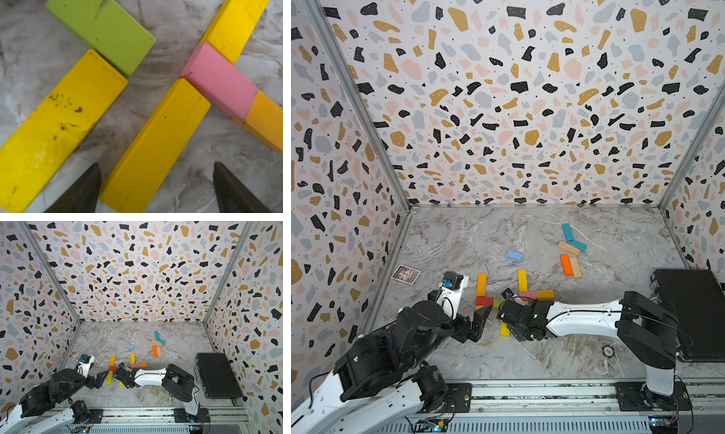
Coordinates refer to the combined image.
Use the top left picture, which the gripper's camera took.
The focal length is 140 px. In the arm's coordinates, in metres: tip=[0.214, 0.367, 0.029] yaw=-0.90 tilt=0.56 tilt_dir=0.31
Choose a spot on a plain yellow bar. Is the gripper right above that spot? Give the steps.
Plain yellow bar: pixel (155, 146)
Spot straight below the gripper: (159, 170)
Offset right in the picture: about -0.003 m
Offset up in the picture: about 0.016 m
Picture right, in the arm's axes = (cos(yaw), sin(yaw)) = (cos(-0.90), sin(-0.90)) = (0.622, -0.783)
Picture up, in the arm's axes = (-sin(yaw), cos(yaw)) = (0.783, 0.622)
Move = offset right * picture right + offset up * picture up = -0.003 * (0.622, -0.783) + 0.016 * (0.783, 0.622) = (0.011, 0.012) m
Target = tip + move = (0.214, 0.367) + (0.011, 0.012) = (0.225, 0.379) m
Length of the move = sqrt(0.011^2 + 0.012^2) = 0.016 m
Lined up (within 0.02 m)? 0.016 < 0.02, so yes
